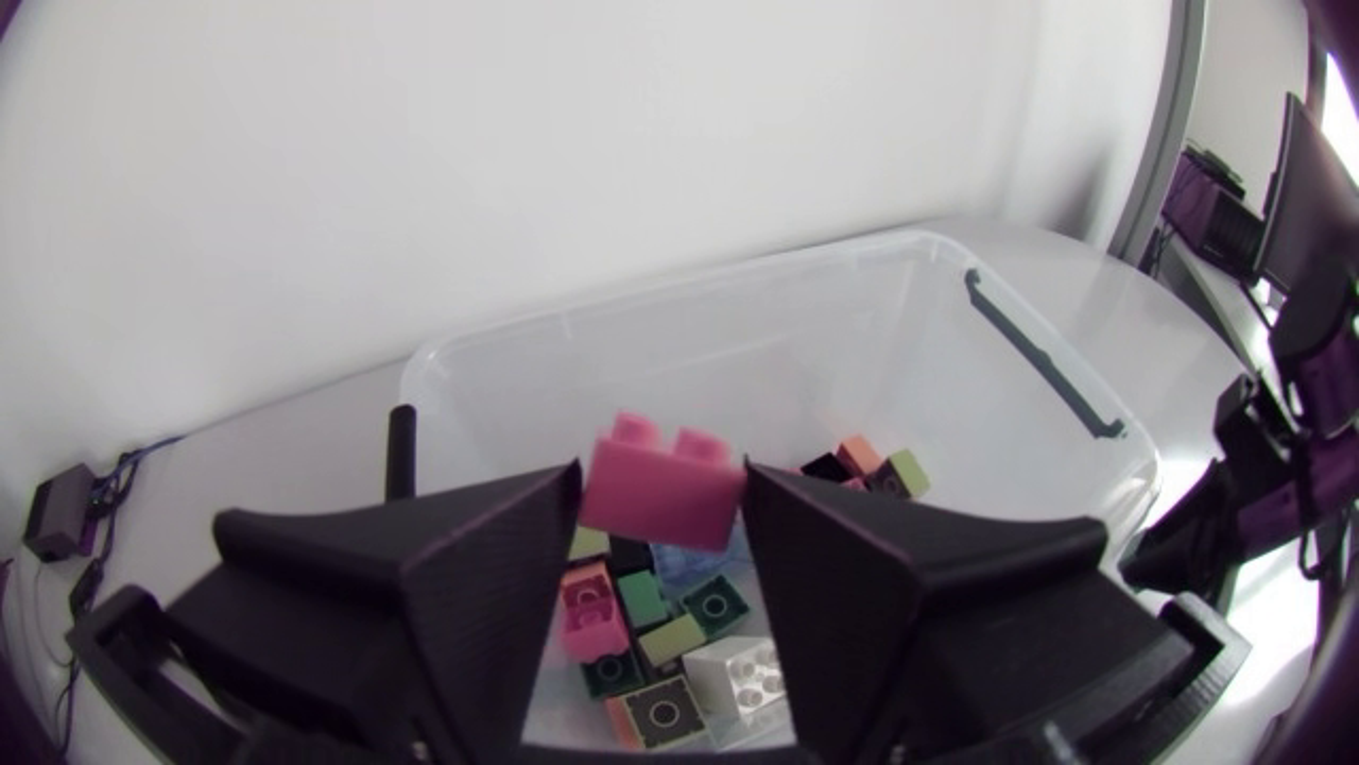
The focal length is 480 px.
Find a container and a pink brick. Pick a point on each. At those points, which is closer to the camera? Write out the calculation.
Container: at (1020, 349), depth ≈ 19.4 cm
Pink brick: at (663, 472), depth ≈ 10.4 cm
Depths: 10.4 < 19.4
Closer: pink brick
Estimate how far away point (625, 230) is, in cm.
47.0
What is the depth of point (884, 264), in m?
0.23
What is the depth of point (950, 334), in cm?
23.9
